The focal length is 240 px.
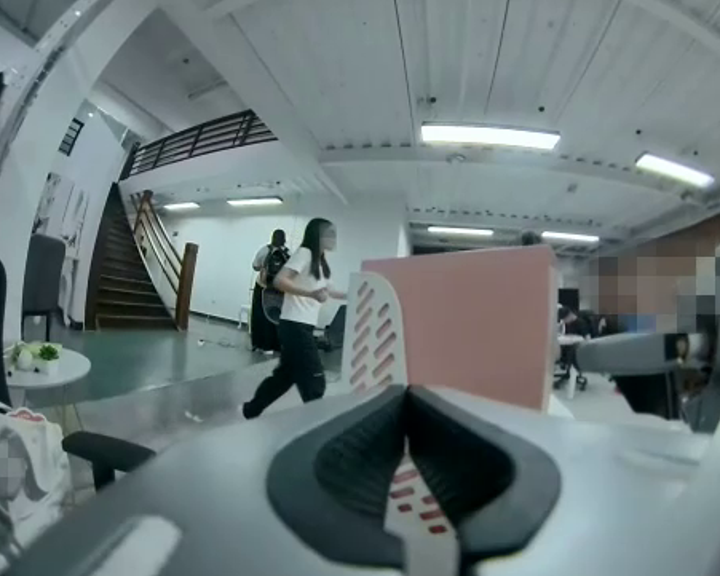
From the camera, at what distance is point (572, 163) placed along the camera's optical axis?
1.898 metres

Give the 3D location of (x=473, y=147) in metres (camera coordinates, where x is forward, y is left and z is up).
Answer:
(2.207, -1.220, 1.562)

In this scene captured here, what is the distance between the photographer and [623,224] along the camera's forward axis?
2.873 meters

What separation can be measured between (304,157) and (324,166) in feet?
1.104

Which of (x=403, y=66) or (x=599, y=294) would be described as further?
(x=599, y=294)

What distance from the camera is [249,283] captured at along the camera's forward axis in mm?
4139

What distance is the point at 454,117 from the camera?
1846mm

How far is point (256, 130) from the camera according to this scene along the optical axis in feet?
10.781

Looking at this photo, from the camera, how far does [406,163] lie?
249.6cm

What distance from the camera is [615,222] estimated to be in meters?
2.936

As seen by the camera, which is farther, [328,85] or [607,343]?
[328,85]

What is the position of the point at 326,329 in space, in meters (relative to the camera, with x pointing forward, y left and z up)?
(2.941, 0.409, -0.503)

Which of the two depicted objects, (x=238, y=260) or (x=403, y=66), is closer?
(x=403, y=66)

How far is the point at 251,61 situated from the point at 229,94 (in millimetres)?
2693

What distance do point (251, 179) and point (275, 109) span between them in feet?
6.533

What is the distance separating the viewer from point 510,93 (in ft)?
4.564

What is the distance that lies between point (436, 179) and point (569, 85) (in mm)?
2090

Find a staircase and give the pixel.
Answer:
[136,280]
